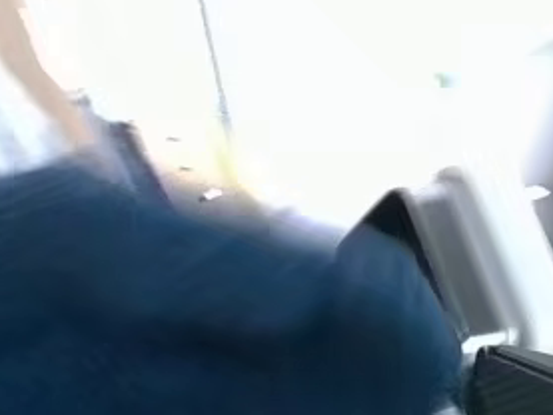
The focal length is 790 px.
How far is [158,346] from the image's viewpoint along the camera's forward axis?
100 mm

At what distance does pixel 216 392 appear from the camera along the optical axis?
10.0 cm

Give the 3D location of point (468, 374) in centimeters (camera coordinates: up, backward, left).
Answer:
(-2.2, -10.5, -2.5)

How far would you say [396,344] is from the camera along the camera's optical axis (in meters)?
0.10

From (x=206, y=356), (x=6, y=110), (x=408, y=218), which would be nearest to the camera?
(x=206, y=356)

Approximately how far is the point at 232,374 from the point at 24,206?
34 millimetres

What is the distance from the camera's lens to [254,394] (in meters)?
0.10

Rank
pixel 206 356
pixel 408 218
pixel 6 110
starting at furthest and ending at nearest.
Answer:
pixel 6 110
pixel 408 218
pixel 206 356

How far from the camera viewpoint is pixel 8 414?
0.10m

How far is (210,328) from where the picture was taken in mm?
99

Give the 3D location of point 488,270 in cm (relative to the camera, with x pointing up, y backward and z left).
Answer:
(-1.2, -14.7, -3.7)

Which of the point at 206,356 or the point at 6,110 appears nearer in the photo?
the point at 206,356

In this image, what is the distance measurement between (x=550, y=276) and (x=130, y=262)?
86 mm

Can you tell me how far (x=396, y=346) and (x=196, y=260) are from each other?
27 millimetres

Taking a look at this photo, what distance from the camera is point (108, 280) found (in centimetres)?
9.8

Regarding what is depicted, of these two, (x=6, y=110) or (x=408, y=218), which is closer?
(x=408, y=218)

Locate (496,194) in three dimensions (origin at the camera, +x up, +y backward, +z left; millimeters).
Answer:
(2, -156, -40)

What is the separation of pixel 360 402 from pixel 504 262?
5.7 cm

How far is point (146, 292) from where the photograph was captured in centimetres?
9.8

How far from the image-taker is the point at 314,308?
0.10 metres
